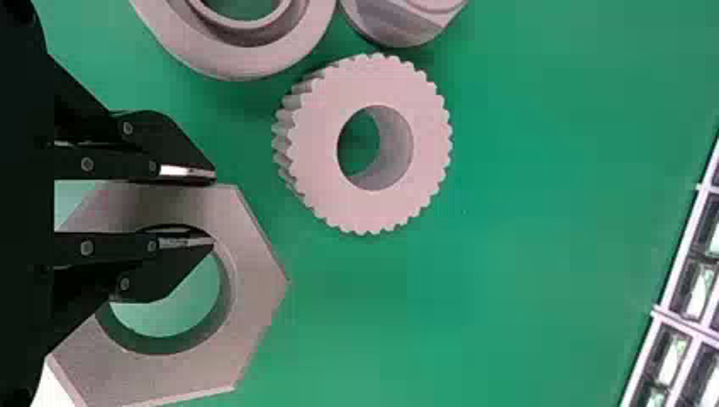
**Question:** Measure how far the spot at pixel (375,34) and the spot at pixel (526,182) are from each other.
Options: 91 millimeters | 131 millimeters | 189 millimeters | 273 millimeters
**Answer:** 189 millimeters

**Question:** Tell me the distance between the spot at pixel (577,345) and the spot at pixel (178,107).
Options: 235 millimeters | 918 millimeters | 464 millimeters
**Answer:** 464 millimeters

**Question:** Which of the spot at pixel (535,31) and the spot at pixel (178,107) is at the front, depth-wise?
Options: the spot at pixel (178,107) | the spot at pixel (535,31)
**Answer:** the spot at pixel (178,107)

**Question:** How far is the spot at pixel (351,168) from where the picture was taken?
Options: 151 millimeters | 266 millimeters
**Answer:** 266 millimeters

**Question:** I'd like to know the distance between the spot at pixel (472,189) and the spot at pixel (351,168).
Options: 194 millimeters | 616 millimeters | 346 millimeters | 109 millimeters
**Answer:** 109 millimeters

**Question:** Relative to the camera, is the spot at pixel (472,189) farther off than the spot at pixel (375,34)?
Options: No | Yes
**Answer:** Yes

